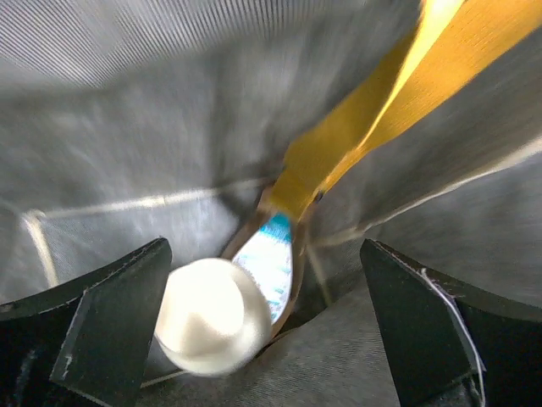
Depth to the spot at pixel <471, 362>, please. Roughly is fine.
Around 0.07 m.
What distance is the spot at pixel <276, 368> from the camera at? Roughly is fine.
I'd say 0.28 m.
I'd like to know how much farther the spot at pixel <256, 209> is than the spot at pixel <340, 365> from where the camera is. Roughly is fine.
The spot at pixel <256, 209> is 0.16 m farther back.
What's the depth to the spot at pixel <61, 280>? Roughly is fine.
The depth is 0.35 m.
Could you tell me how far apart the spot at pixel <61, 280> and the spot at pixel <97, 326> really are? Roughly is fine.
roughly 0.32 m
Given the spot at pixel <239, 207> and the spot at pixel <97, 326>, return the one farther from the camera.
The spot at pixel <239, 207> is deeper.
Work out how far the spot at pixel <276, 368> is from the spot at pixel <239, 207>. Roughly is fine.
~0.19 m
